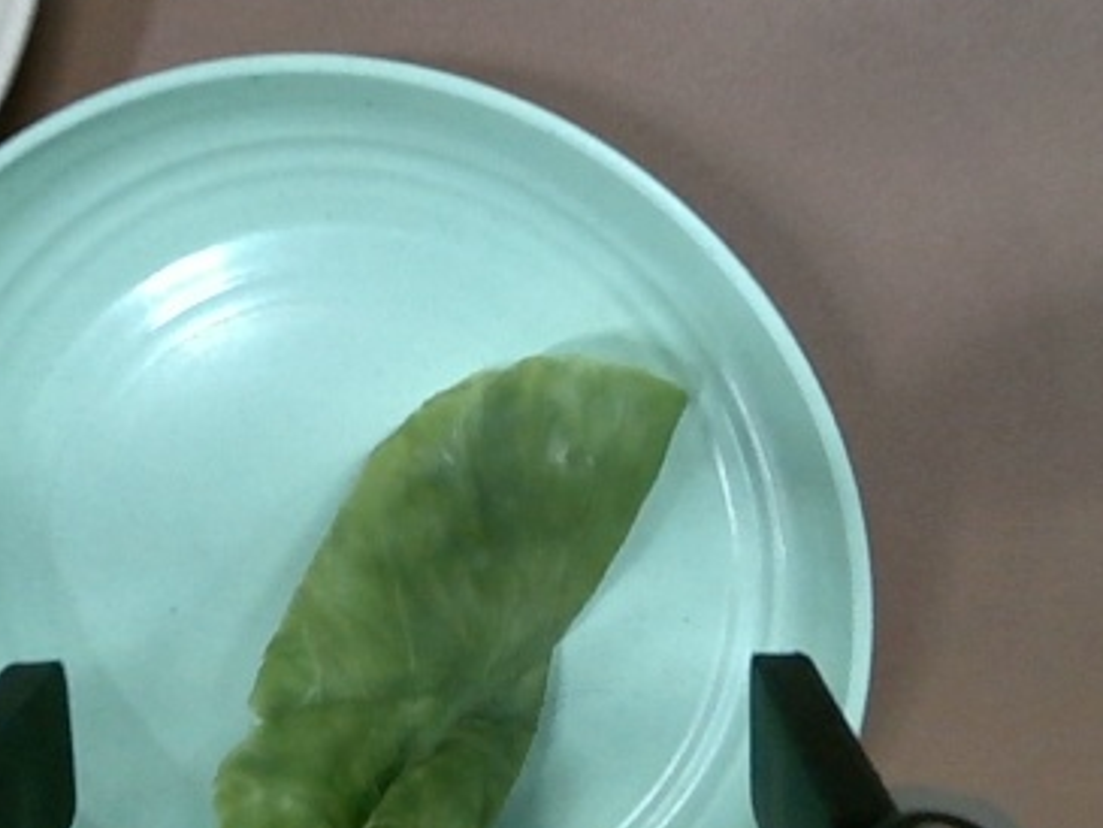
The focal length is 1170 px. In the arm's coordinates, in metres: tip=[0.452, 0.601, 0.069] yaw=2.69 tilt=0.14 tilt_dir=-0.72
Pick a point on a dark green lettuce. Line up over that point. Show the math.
Dark green lettuce: pixel (439, 651)
Spot straight below the gripper: (456, 575)
Gap right in the picture ≈ -0.003 m
Gap up in the picture ≈ -0.014 m
Picture right, in the arm's axes = (cos(yaw), sin(yaw)) = (cos(2.69), sin(2.69)) = (-0.900, 0.436)
Picture up, in the arm's axes = (-sin(yaw), cos(yaw)) = (-0.436, -0.900)
Move = gap right × picture right + gap up × picture up = -0.003 × (-0.900, 0.436) + (-0.014) × (-0.436, -0.900) = (0.009, 0.011) m
Target = tip + move = (0.452, 0.601) + (0.009, 0.011) = (0.461, 0.612) m
Distance to move = √(0.009² + 0.011²) = 0.014 m
Already lined up (within 0.02 m)? 0.014 < 0.02, so yes
